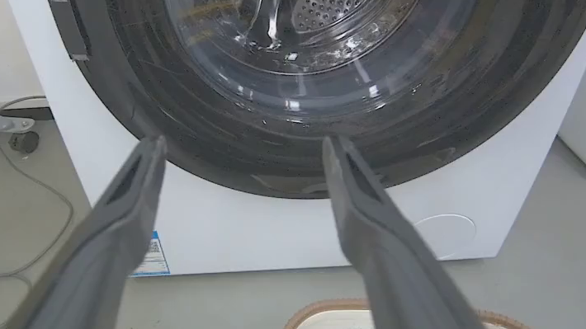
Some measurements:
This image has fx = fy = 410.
How far is point (x=427, y=142) from me, looking through this camera (meters)? Round it. Tell me briefly. The range from the camera to point (x=427, y=142) is 0.47 meters.
From the camera, how far is point (x=24, y=226) (meters)? Round it. Tell me briefly. In camera coordinates, point (x=24, y=226) has a depth of 0.78 meters.
Which one is farther, camera-wise: point (x=498, y=73) or point (x=314, y=232)? Tell me briefly. Given point (x=498, y=73) and point (x=314, y=232), the farther one from the lens is point (x=314, y=232).
Determine whether point (x=112, y=29) or point (x=221, y=311) is closer to the camera. Tell me briefly. Of point (x=112, y=29) and point (x=221, y=311), the lower depth value goes to point (x=112, y=29).
In this picture, how far from the camera is point (x=370, y=39) (meters)? Round it. Tell me briefly. The distance from the camera to point (x=370, y=39) is 0.46 meters.
Kindly provide the distance between point (x=370, y=39) and point (x=498, y=73). (in meters) Round it. Tell me briefly. The actual distance between point (x=370, y=39) and point (x=498, y=73) is close to 0.13 meters.
